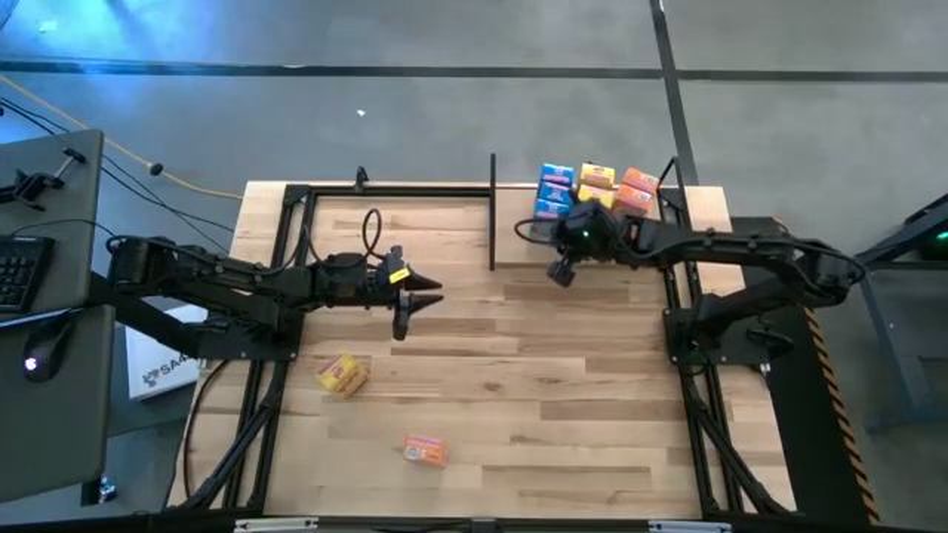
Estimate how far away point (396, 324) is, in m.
0.826
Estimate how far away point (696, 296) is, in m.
0.937
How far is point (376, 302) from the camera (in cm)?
86.3
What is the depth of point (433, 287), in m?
0.923
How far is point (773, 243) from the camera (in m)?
0.679
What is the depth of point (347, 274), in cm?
77.3
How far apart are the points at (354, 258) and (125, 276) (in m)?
0.324
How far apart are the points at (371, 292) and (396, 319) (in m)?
0.067
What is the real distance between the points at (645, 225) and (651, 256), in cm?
5.6
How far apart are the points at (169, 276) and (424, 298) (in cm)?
40.6
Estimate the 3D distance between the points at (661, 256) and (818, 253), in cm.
21.7
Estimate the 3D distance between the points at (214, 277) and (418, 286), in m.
0.351
